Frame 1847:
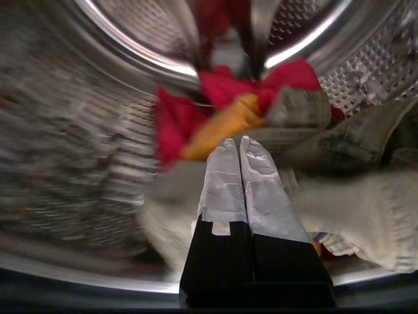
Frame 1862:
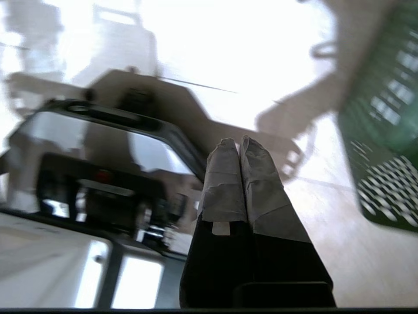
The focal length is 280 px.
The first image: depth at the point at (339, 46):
42.4 cm
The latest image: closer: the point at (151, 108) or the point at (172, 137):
the point at (172, 137)
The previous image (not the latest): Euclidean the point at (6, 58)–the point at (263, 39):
38.0 cm
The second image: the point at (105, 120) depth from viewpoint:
57.5 cm
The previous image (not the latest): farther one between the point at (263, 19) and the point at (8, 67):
the point at (263, 19)
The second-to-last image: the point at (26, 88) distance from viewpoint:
37.5 cm
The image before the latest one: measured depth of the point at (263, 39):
48.1 cm
